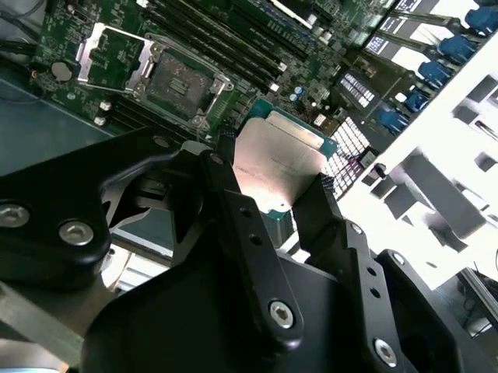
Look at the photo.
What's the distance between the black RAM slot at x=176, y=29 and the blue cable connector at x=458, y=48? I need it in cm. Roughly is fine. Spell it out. Twenty-four centimetres
